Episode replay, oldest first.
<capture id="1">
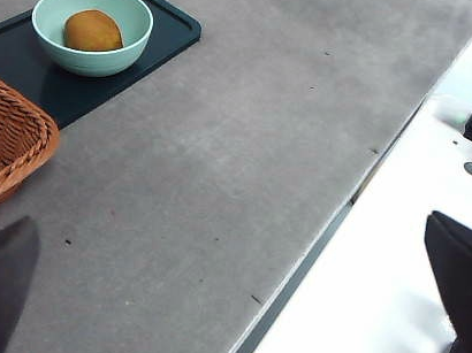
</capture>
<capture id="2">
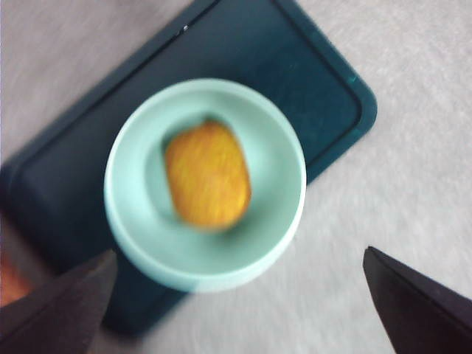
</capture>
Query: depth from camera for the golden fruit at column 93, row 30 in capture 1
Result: 54.2 centimetres
